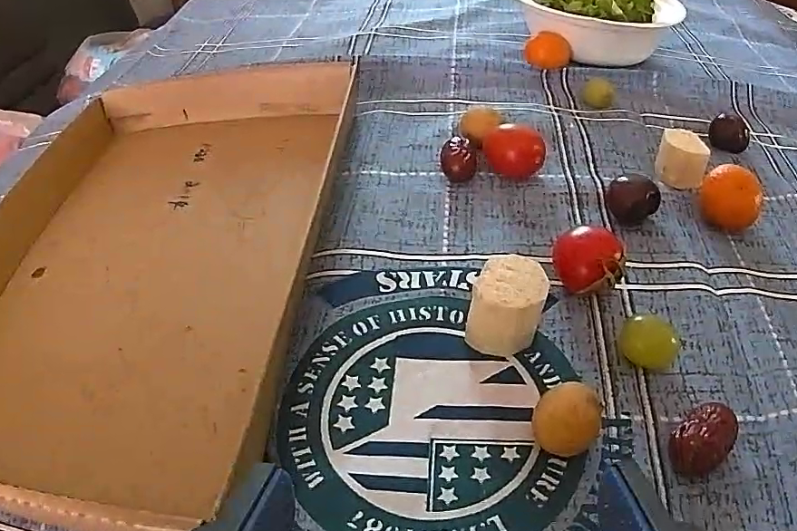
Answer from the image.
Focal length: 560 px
Any idea how wide the round matte tan fruit near (570, 411) is?
=> approximately 2.4 cm
The cardboard tray and the round matte tan fruit near (570, 411): which of them is farther from the lens?
=> the cardboard tray
Estimate depth: the red tomato near (515, 149).
=> approximately 29.1 cm
